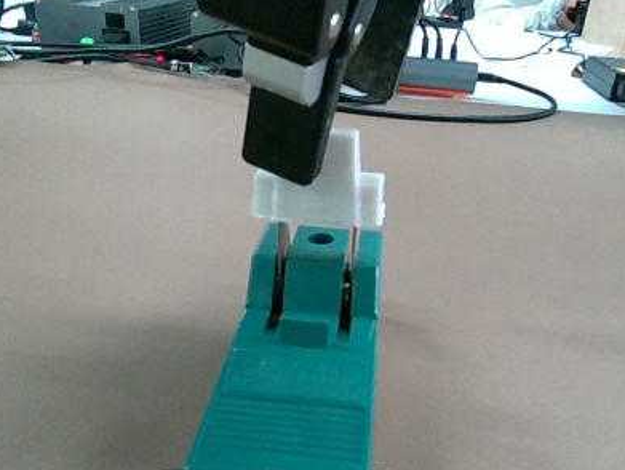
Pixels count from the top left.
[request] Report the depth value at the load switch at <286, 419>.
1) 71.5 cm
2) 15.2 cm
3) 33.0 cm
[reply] 2
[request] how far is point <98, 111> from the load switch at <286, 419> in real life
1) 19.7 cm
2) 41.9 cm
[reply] 2
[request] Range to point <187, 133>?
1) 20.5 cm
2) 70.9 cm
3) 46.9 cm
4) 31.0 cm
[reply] 3
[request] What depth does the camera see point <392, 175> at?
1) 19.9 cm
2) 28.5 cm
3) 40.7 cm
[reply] 3
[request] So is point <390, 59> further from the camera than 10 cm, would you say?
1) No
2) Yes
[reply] 2
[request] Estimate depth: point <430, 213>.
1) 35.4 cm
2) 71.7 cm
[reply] 1
